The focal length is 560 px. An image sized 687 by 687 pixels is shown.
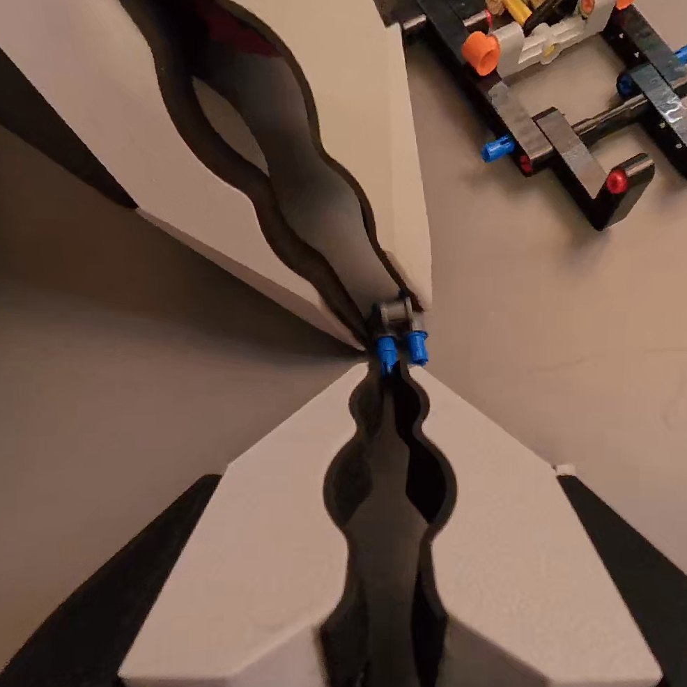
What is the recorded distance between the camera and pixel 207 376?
163 millimetres

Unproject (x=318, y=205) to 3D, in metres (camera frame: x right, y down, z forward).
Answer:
(-0.006, -0.038, 0.177)

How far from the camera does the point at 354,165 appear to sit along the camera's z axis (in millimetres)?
126

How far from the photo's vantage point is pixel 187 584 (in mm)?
72

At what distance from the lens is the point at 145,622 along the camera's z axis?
0.222 ft

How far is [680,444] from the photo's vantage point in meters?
0.14

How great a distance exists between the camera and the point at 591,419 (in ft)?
0.47

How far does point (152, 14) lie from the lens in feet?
0.40

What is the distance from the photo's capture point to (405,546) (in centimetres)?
13.9

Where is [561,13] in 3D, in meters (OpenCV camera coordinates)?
(0.068, -0.098, 0.183)

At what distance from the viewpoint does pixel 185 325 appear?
0.556ft
